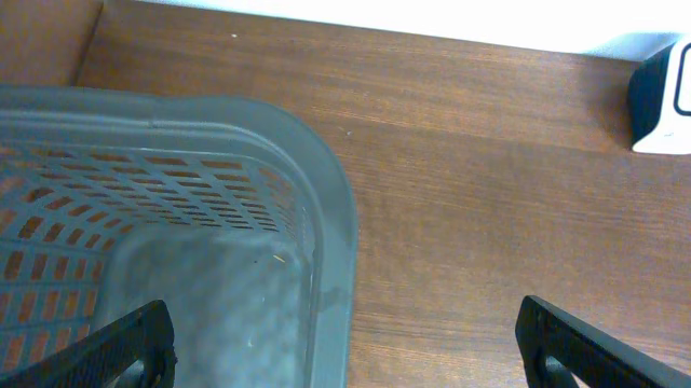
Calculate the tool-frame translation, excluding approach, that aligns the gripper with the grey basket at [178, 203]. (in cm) 15.5 to the left, then 7.6 down
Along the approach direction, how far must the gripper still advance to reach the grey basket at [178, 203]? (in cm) 21.4
